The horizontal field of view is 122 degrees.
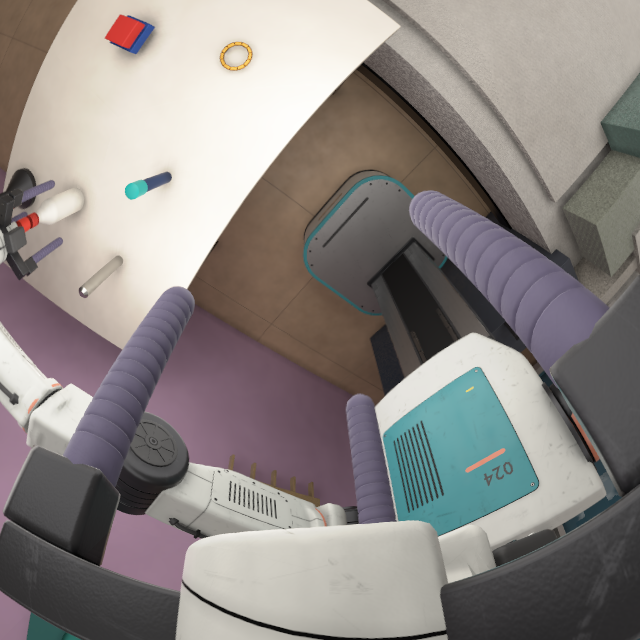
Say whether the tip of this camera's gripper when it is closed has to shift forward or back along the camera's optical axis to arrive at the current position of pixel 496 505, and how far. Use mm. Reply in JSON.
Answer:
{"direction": "forward", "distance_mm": 97}

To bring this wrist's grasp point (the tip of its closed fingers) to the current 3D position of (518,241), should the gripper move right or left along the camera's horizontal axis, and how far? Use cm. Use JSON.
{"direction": "right", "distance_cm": 4.4}

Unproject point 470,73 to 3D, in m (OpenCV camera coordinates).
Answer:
(0.394, -0.646, 0.527)

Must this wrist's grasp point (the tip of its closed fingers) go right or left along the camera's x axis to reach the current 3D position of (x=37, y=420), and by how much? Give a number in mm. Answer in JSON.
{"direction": "left", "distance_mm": 284}

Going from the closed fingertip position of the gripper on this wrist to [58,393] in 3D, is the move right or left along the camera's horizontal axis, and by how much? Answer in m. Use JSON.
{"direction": "left", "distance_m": 0.285}

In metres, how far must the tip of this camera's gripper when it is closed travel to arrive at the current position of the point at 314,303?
1.402

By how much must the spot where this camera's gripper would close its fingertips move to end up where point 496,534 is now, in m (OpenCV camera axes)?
(0.182, 0.226, 0.075)

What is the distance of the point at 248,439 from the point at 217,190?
1007mm

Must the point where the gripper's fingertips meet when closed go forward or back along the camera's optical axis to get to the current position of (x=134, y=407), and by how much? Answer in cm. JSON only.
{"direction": "back", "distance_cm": 6.7}

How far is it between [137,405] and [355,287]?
1152 mm

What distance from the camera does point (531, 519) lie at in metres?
0.200

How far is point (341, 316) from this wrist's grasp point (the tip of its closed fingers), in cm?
145.6

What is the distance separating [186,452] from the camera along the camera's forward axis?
311 millimetres

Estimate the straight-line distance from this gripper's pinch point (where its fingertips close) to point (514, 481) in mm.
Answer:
290

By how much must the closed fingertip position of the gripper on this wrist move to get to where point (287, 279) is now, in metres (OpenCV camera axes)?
(-0.159, -0.194, 1.315)

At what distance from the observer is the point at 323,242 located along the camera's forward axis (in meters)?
1.088

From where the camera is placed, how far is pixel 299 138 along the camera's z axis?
42.52 inches

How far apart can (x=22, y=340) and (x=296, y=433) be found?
1256 millimetres

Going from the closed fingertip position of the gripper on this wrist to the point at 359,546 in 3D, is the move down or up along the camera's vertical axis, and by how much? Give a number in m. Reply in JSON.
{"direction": "down", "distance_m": 0.034}

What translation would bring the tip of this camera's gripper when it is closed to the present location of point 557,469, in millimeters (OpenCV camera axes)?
(248, 160, 75)
